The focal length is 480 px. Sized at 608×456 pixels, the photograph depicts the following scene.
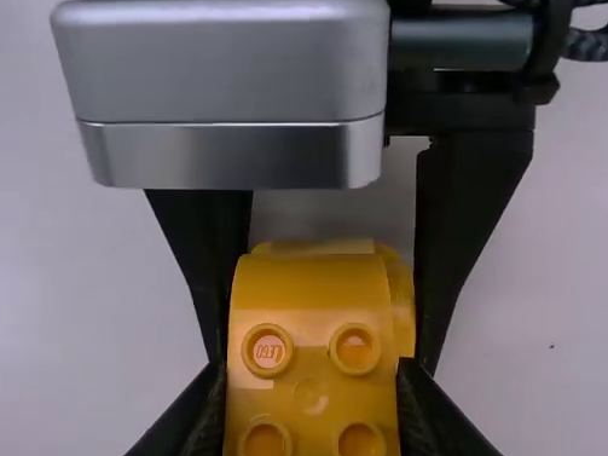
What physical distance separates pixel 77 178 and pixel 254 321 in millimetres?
146

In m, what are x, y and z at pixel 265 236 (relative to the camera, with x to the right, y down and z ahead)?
(-0.015, 0.003, 0.188)

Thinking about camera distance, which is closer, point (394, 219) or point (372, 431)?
point (372, 431)

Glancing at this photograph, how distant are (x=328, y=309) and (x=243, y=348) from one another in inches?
0.70

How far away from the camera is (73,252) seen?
18.8 centimetres

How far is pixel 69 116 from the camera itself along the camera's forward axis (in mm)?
217

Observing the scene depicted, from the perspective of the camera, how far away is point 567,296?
0.567 feet

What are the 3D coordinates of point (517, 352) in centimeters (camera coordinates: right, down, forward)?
(7.5, 4.4, 16.5)

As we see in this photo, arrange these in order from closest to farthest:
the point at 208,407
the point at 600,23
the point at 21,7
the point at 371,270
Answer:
1. the point at 208,407
2. the point at 371,270
3. the point at 600,23
4. the point at 21,7

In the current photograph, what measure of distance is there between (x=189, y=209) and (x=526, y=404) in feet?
0.415

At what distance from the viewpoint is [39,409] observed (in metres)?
0.163

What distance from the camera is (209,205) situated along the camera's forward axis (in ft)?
0.423

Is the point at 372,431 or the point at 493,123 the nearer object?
the point at 372,431

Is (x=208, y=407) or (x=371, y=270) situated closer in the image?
(x=208, y=407)

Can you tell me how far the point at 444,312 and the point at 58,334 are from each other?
0.446 ft

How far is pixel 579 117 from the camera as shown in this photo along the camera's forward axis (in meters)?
0.207

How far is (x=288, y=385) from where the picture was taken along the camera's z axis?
8.8 centimetres

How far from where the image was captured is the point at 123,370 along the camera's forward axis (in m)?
0.168

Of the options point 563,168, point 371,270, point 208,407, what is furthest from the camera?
point 563,168

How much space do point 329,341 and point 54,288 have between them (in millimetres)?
136

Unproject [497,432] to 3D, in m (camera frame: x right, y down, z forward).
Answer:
(0.063, 0.067, 0.155)

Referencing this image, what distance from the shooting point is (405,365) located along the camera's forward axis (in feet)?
0.291

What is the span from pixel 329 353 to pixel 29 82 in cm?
21.7
